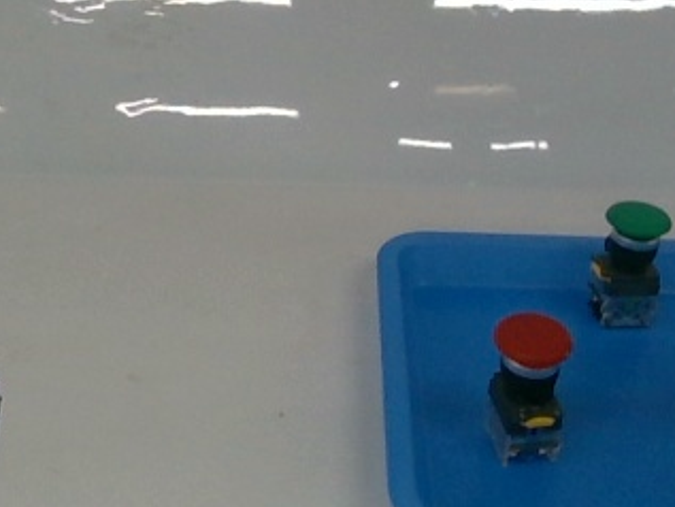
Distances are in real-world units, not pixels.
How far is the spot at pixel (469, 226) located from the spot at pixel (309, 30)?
21.5cm
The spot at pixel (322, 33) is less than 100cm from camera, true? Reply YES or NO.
YES
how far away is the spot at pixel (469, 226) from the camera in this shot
67.8cm
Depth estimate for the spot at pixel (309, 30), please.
71.7cm
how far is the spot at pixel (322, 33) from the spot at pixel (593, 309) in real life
32.0cm
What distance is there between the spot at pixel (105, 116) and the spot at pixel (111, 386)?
30.2cm
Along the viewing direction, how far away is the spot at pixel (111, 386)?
51.6cm
